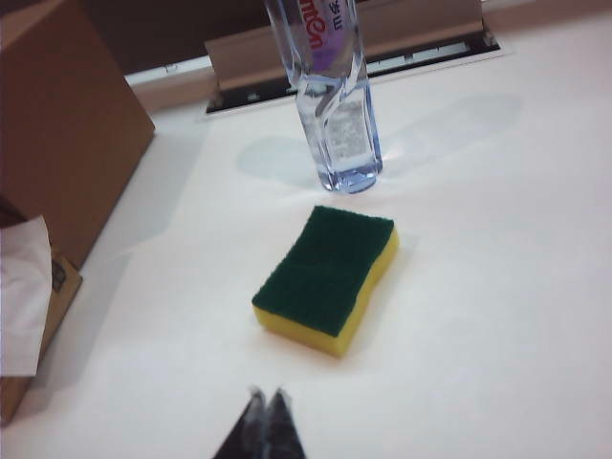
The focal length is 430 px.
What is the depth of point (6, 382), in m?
0.314
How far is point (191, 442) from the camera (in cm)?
27.5
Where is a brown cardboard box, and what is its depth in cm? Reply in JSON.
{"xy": [77, 129], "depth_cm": 43.7}
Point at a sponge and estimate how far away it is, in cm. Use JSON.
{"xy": [311, 301], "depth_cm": 29.3}
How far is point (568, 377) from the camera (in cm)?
24.5
